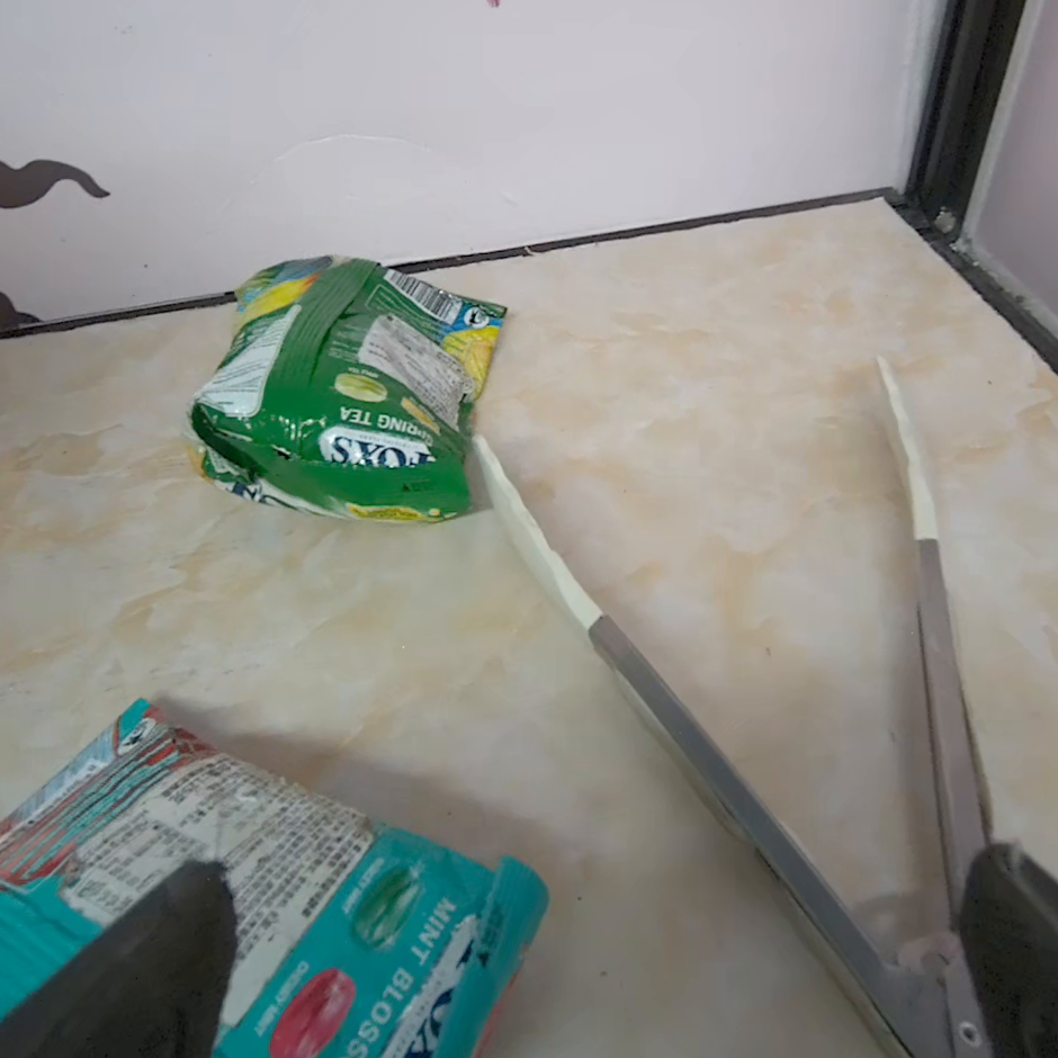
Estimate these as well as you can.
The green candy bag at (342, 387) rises 0.055 meters from the work surface.
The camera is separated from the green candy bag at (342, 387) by 0.280 meters.
